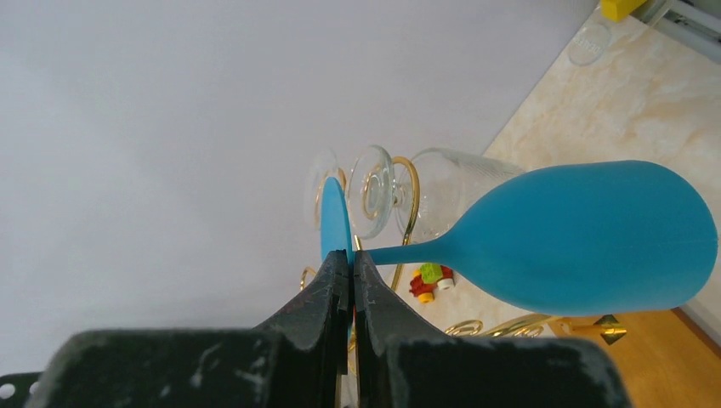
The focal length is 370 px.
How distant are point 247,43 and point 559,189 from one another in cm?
36.7

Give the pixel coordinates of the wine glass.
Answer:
(587, 238)

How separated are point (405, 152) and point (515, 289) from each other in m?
0.434

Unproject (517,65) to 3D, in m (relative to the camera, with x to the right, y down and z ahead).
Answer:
(0.215, -0.194, 0.502)

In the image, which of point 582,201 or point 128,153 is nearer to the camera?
point 582,201

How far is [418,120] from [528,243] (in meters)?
0.404

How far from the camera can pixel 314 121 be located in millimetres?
501

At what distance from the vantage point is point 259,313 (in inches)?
33.08

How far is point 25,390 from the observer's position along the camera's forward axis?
624 millimetres

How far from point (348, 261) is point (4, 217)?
0.609 meters

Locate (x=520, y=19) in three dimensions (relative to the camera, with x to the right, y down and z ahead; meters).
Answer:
(0.200, -0.234, 0.456)

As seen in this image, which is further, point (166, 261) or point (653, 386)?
point (166, 261)

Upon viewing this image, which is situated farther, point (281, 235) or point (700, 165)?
point (281, 235)

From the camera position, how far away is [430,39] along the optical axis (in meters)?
0.450

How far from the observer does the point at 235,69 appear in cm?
42.5

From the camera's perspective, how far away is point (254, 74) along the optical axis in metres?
0.434

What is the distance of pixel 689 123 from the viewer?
36.1cm

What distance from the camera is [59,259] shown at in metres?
0.577
